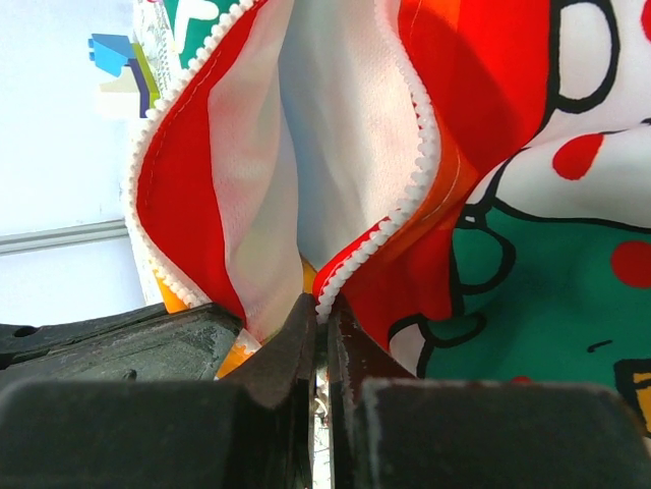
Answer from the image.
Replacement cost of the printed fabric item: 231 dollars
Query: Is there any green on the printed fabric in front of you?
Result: Yes, there is.
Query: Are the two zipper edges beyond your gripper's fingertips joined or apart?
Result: They are apart, leaving the fabric open and its pale lining showing.
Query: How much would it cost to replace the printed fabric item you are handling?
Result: 231 dollars
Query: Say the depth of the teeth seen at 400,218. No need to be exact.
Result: 5 inches.
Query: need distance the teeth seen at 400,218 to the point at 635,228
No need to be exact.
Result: 2 inches.
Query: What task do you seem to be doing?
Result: Working a zipper on a fabric item
